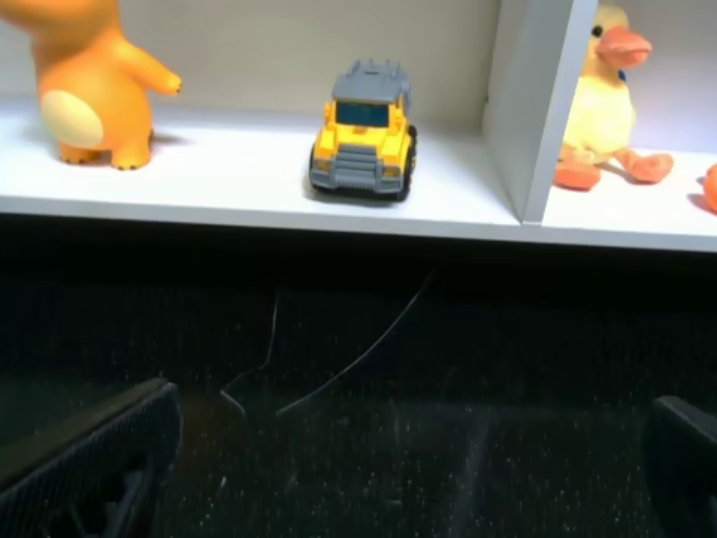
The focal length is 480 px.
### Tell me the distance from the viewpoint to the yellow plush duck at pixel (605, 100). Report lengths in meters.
0.329 m

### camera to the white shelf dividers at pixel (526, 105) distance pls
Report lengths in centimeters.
30.2 cm

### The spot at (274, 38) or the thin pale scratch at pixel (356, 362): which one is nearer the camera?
The thin pale scratch at pixel (356, 362)

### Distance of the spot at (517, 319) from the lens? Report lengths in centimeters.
35.7 cm

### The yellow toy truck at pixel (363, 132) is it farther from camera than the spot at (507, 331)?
No

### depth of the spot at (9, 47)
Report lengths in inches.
18.0 in

